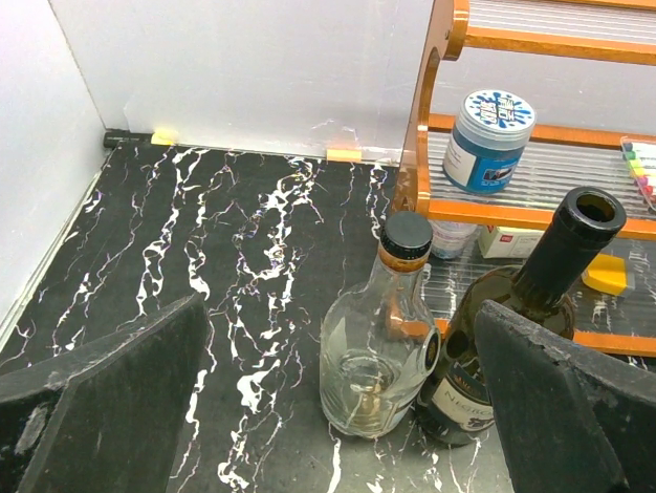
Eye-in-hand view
(1) Relative to the gripper's fingertips, what are the x, y and z of the dark bottle? Camera axes x right, y up, z forward; units metres.
Solution: (0.108, 0.000, 0.108)
(2) Find x, y, z, in metres, such that the blue-lidded jar is at the fingertip point plus (x, y, z) along the camera axes x right, y up, z forward.
Solution: (0.121, 0.120, 0.213)
